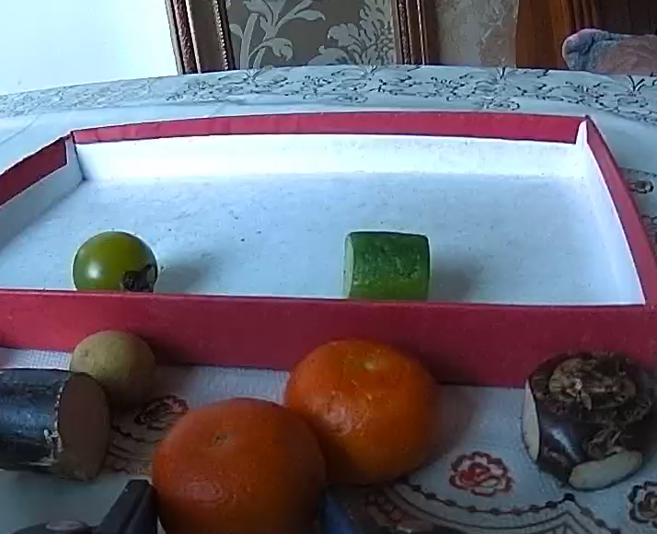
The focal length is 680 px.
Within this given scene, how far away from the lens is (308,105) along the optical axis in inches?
20.65

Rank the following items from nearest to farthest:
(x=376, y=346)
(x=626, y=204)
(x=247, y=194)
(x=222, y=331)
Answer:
(x=376, y=346) → (x=222, y=331) → (x=626, y=204) → (x=247, y=194)

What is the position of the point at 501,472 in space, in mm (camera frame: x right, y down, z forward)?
(51, 57, 186)

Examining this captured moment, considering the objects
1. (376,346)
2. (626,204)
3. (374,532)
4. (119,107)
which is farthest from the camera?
(119,107)

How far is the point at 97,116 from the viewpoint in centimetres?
58.6

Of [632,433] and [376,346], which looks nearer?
[632,433]

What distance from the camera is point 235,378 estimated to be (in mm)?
232

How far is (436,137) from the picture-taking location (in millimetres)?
371

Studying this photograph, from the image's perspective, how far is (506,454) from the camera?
0.19 m

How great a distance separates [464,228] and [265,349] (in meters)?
0.13

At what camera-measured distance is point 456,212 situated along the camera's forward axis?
330 millimetres

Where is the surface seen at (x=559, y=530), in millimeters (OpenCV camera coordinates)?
(63, 68, 165)

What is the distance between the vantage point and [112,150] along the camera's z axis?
413 mm

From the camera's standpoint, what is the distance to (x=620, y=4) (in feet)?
3.77

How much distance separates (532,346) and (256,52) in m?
0.89

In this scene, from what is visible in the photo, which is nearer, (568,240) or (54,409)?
(54,409)

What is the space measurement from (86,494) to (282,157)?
25.0cm

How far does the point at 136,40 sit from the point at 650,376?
3.061 ft

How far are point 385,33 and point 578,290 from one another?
0.90 metres

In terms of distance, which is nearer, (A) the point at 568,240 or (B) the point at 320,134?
(A) the point at 568,240

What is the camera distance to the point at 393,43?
109.2 centimetres

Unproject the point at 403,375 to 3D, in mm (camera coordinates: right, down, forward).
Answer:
(21, 29, 184)

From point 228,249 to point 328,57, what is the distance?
2.641 ft
